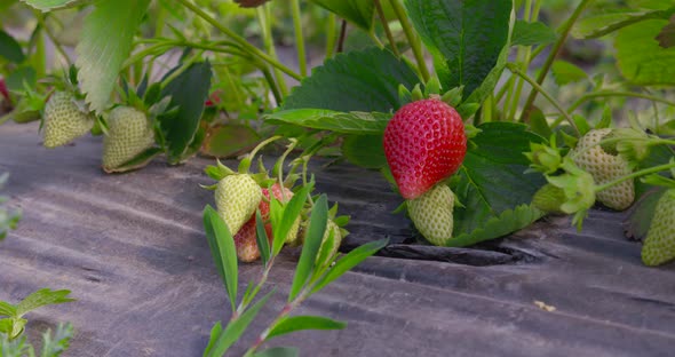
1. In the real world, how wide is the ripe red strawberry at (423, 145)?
Roughly 3.2 cm.
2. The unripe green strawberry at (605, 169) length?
Roughly 3.4 cm.
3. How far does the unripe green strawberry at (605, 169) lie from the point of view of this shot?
Roughly 45.8 cm.
